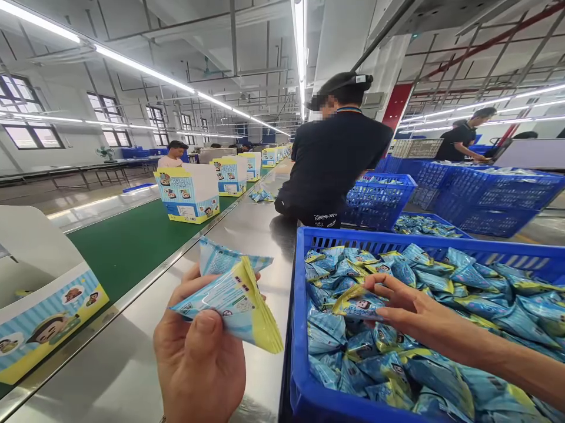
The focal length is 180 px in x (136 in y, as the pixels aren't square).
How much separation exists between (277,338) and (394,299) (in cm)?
26.5

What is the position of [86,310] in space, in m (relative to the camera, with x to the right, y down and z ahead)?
(-0.463, 0.314, 0.346)

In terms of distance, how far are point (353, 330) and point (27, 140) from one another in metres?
7.181

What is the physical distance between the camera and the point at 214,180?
0.877 m

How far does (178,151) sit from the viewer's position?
1.954 metres

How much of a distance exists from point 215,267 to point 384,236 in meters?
0.572

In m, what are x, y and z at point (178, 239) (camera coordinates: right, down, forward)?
(-0.548, 0.200, 0.878)

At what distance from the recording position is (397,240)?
612 millimetres

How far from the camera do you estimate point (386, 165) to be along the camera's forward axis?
12.449ft

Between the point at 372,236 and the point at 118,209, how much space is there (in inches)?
55.15

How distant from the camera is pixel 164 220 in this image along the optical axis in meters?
0.983

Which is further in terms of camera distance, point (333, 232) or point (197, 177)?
point (197, 177)

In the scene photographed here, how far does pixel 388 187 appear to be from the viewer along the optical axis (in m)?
1.241

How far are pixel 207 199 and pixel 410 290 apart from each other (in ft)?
2.692

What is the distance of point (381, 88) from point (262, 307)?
8.334ft

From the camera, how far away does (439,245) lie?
1.989 ft

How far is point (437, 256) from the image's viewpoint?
627mm

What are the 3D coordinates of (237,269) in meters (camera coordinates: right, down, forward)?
(-0.035, 0.058, 0.134)

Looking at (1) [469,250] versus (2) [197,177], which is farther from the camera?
(2) [197,177]

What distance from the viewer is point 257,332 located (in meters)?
0.111

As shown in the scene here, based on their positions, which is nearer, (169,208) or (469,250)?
(469,250)
